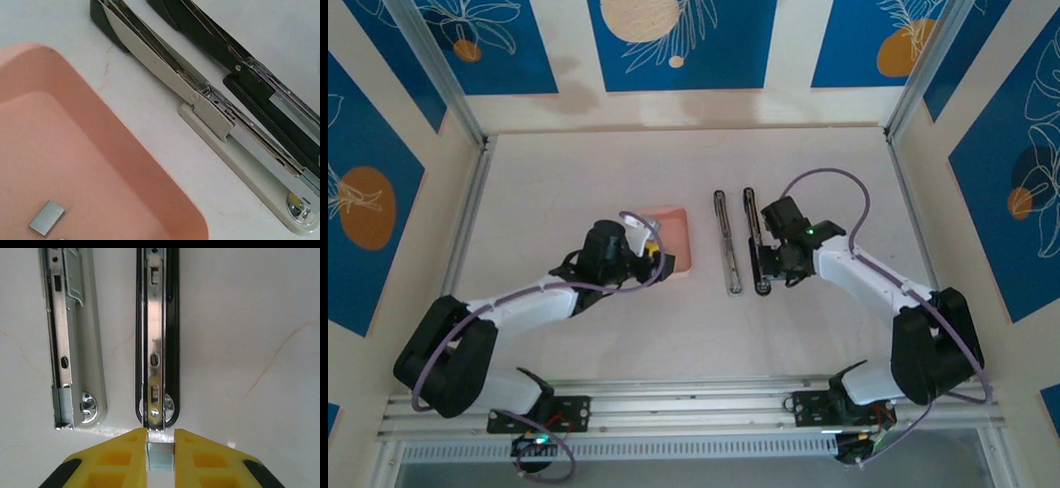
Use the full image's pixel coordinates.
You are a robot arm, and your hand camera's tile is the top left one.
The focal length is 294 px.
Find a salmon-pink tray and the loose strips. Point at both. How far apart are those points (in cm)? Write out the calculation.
Salmon-pink tray: pixel (151, 161), depth ≈ 18.2 cm
Loose strips: pixel (46, 217), depth ≈ 17.9 cm
Difference in the image plane ≈ 7.4 cm
Depth difference = 18.2 - 17.9 = 0.3 cm
Total distance = √(difference in the image plane² + depth difference²) = √(7.4² + 0.3²) = 7.4 cm
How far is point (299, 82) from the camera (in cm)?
34.0
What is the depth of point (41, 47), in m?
0.20
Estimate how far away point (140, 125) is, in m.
0.24
